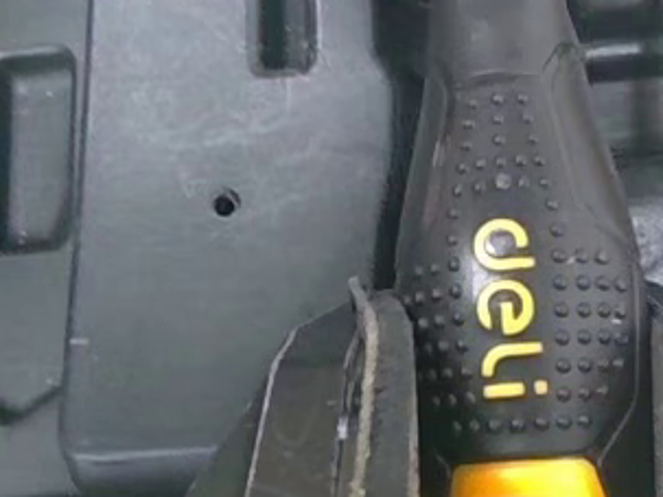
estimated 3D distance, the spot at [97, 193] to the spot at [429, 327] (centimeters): 5.5
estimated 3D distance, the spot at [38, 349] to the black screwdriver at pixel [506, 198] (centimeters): 7.5
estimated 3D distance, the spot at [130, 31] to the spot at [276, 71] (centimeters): 2.1
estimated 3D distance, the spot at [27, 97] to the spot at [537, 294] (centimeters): 9.1
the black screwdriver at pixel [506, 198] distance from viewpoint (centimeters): 8.2
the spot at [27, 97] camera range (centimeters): 13.7
